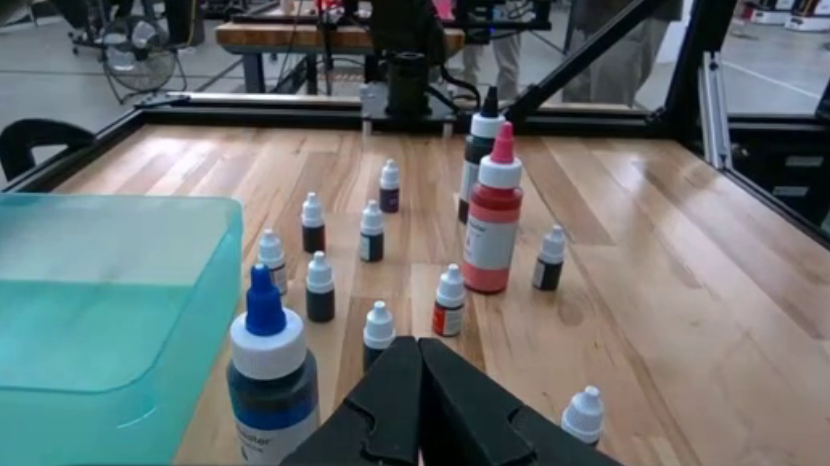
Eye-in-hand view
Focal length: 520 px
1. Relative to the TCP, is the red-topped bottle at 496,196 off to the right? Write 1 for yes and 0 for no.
1
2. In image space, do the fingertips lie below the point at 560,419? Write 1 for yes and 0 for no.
0
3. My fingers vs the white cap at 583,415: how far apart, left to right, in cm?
8.3 cm right
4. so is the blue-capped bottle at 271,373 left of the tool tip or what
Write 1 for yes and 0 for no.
1
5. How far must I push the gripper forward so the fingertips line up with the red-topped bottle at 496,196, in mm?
244 mm
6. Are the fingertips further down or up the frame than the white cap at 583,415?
up
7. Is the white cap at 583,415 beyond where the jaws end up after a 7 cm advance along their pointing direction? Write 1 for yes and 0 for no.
1
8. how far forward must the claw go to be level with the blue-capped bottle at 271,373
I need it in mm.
64 mm
